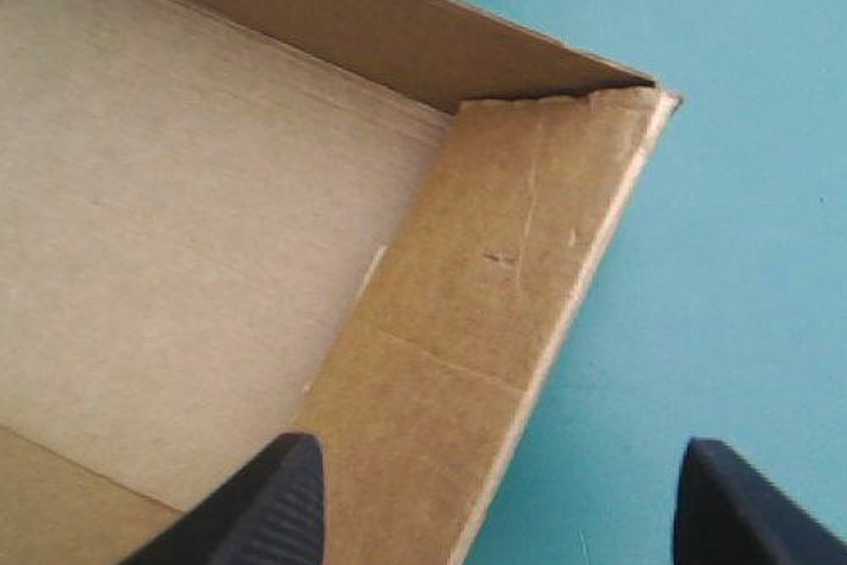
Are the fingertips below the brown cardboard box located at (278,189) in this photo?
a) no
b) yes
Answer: b)
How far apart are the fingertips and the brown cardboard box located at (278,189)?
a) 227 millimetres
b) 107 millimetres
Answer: a)
